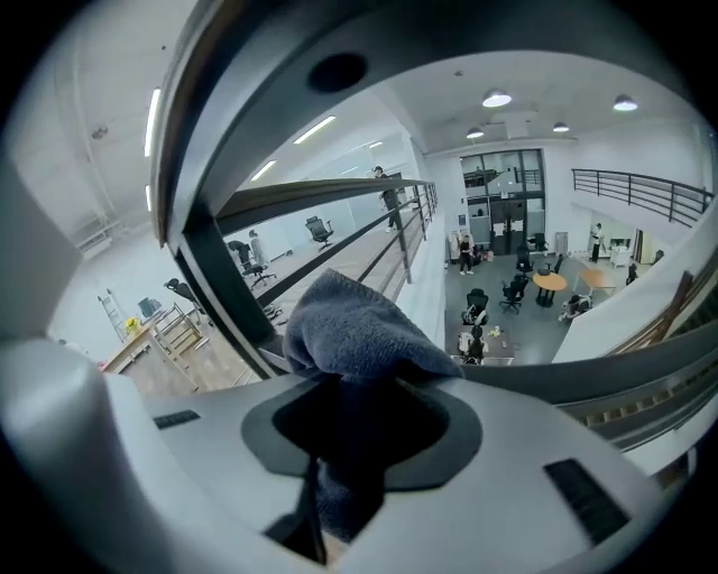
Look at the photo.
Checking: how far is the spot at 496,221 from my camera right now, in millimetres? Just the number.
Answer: 6214
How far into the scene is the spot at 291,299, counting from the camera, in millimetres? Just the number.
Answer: 2478
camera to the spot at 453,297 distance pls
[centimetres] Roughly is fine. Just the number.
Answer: 541
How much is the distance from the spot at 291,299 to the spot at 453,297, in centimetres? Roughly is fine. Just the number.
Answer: 520
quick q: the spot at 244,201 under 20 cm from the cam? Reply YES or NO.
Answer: NO
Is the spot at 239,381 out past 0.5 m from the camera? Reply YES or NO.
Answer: YES
